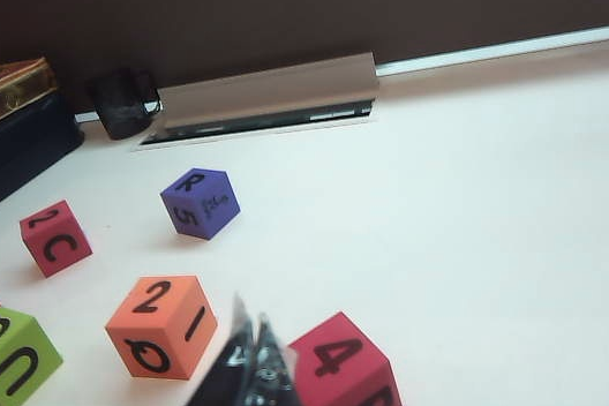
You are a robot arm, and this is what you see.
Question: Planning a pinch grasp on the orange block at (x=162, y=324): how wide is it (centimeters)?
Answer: 8.2 cm

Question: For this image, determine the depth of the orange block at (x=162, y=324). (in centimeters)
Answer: 35.8 cm

